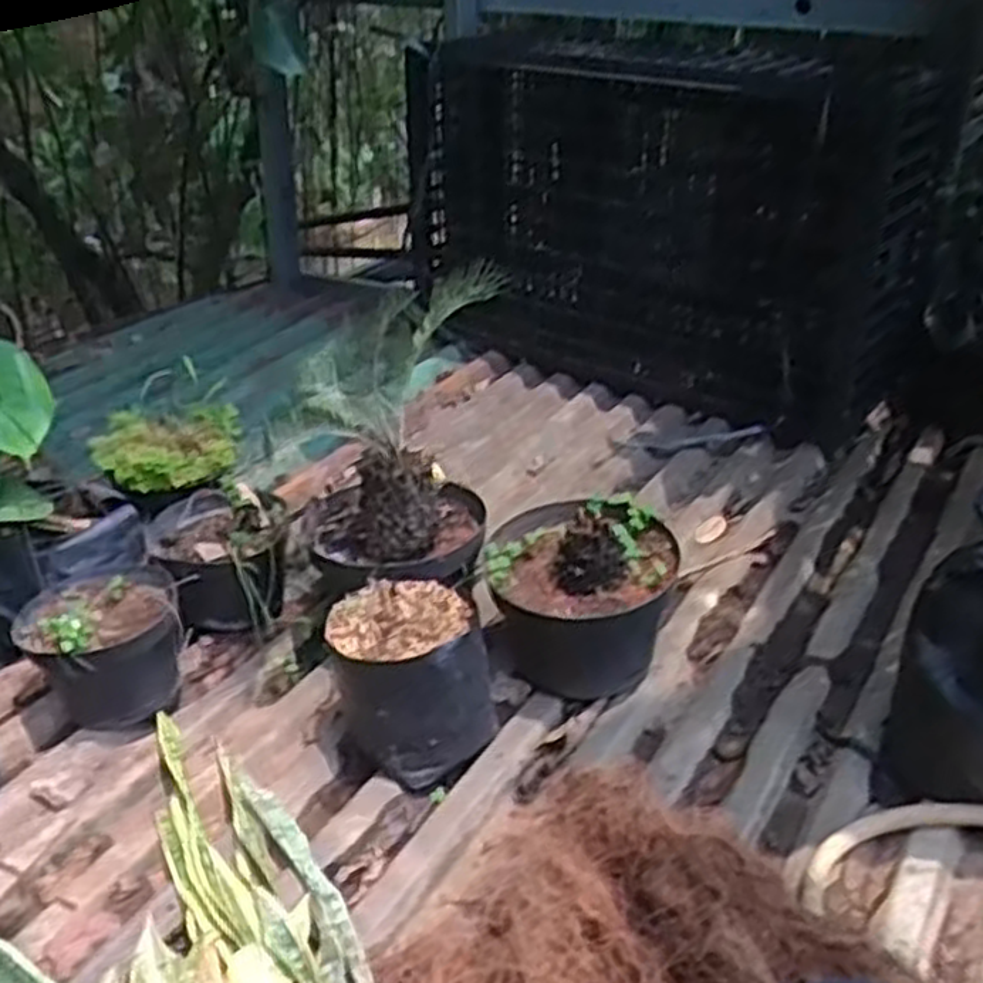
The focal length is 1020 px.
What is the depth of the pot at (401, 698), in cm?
107.1
